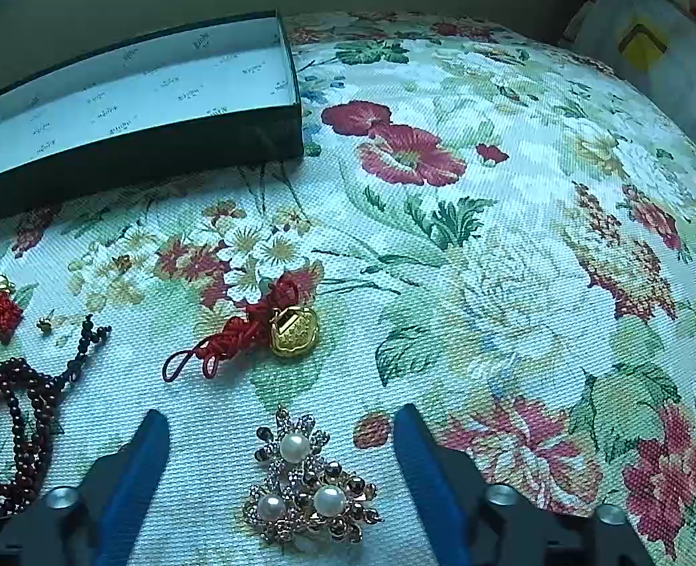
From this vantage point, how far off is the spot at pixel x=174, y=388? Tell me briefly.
I'd estimate 14.1cm.
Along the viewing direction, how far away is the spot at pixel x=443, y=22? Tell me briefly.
The depth is 46.6cm.
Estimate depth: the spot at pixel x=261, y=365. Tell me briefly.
Roughly 14.9cm from the viewpoint.
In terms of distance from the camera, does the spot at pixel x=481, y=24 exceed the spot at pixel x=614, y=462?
Yes
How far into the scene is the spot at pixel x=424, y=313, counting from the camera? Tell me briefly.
The spot at pixel x=424, y=313 sits about 16.5cm away.
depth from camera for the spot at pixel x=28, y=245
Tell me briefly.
That's 18.6cm.
